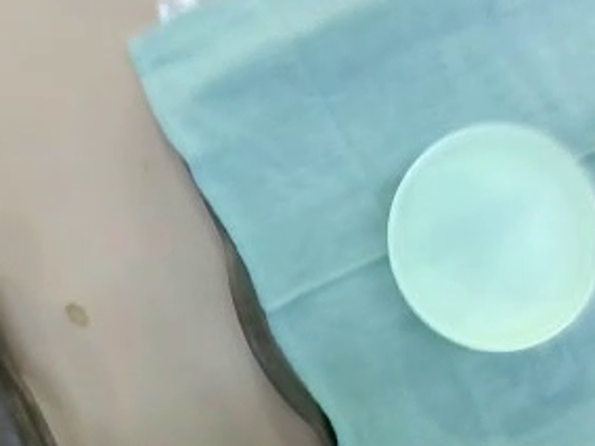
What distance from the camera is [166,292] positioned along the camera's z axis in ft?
1.40

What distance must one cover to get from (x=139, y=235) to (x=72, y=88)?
3.84 inches

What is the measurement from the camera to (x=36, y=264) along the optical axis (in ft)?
1.38

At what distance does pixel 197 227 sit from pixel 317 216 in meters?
0.07

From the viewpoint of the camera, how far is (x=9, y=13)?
43.5 centimetres

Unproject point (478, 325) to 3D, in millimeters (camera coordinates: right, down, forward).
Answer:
(97, 52, 397)

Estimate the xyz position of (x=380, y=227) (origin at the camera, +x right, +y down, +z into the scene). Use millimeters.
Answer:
(47, 2, 430)

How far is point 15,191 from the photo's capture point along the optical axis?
0.42m

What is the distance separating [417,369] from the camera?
0.42 m

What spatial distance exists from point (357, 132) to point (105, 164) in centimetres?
14.6

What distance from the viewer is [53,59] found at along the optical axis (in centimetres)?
43.5

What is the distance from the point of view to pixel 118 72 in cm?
43.7

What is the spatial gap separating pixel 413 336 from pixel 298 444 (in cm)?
9.1

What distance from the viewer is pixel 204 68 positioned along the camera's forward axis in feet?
1.39

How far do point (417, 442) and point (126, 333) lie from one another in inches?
7.00

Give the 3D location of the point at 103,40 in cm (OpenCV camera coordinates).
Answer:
(-11.3, -11.2, 43.9)

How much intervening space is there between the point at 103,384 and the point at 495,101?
11.30 inches

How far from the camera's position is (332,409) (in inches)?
16.26
